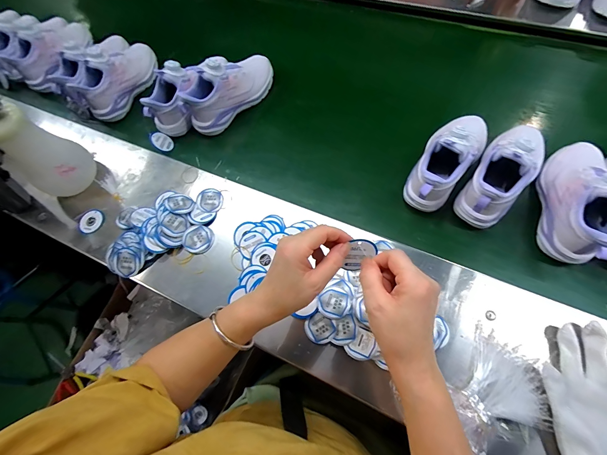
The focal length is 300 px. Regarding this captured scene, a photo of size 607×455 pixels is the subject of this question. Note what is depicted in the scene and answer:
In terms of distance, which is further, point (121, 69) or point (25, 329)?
point (25, 329)

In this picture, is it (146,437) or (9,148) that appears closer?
(146,437)

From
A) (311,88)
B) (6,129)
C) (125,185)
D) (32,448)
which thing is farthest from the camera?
(311,88)

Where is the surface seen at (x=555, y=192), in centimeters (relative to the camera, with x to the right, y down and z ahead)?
(39.1, -5.4, 45.9)

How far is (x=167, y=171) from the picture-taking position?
23.10 inches

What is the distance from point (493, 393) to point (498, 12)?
849 millimetres

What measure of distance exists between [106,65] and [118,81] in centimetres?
3.4

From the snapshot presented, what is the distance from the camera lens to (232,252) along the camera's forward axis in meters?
0.498

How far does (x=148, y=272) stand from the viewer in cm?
49.8

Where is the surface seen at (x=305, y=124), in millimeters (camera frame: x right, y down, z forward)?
(4, -211, 605)

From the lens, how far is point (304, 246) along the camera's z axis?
0.983ft

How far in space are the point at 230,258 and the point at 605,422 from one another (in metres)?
0.530

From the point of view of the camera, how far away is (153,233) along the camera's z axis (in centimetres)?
50.3

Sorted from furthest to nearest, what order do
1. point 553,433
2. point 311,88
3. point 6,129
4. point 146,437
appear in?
point 311,88 > point 6,129 > point 553,433 > point 146,437

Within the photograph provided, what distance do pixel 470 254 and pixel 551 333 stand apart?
14.6 centimetres

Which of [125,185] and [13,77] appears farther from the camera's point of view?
[13,77]

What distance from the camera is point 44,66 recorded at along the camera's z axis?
628 millimetres

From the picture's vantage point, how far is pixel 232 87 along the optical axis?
0.592m

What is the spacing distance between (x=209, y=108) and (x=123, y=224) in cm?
27.4

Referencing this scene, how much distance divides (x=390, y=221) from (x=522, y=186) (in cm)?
20.0

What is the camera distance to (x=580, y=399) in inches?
14.16

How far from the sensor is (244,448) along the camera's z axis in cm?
26.8

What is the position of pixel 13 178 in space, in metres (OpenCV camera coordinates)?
(-0.503, -0.084, 0.512)
